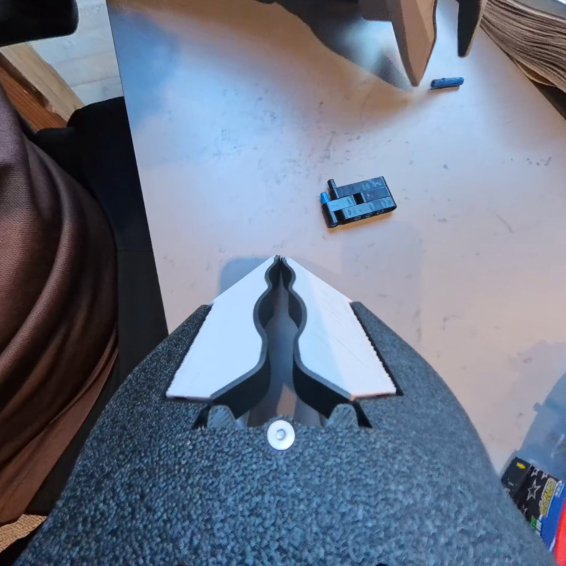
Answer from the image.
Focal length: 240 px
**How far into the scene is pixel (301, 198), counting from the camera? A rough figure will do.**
17cm

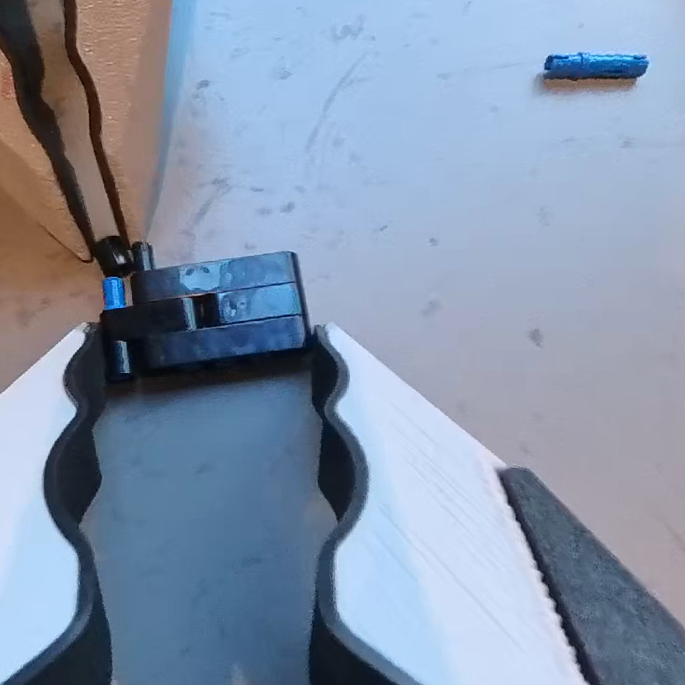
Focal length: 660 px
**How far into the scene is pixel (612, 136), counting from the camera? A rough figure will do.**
19cm

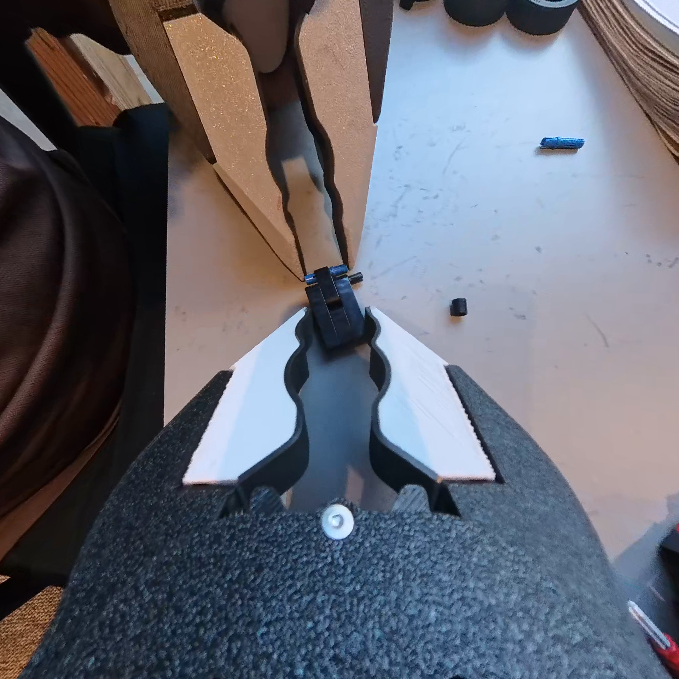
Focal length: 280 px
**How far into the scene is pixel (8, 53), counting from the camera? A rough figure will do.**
29cm

